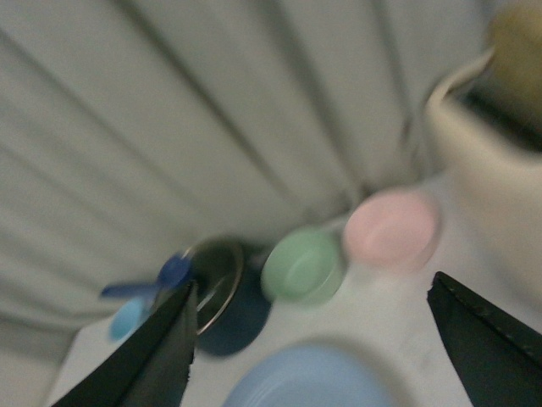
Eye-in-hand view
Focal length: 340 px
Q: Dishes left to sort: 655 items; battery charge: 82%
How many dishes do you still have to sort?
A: There are 655 items left to sort.
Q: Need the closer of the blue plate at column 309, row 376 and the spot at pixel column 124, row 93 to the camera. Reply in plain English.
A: I'd say the spot at pixel column 124, row 93.
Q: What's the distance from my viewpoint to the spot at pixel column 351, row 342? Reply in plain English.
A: The depth is 16.1 inches.
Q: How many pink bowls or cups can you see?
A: There is one pink one.
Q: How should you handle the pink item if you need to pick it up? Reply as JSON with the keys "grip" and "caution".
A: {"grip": "Close the jaws gently on its rim, with one jaw inside and one outside", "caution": "Avoid bumping the green item right beside it"}
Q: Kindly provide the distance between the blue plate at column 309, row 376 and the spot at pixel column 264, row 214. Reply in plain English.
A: roughly 8.5 inches
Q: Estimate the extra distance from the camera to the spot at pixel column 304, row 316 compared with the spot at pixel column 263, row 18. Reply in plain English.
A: That's about 6.5 inches.
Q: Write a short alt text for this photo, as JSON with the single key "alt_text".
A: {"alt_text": "Blurry wrist-camera view of pastel dishes and a dark pot on a white surface in front of a pale curtain"}
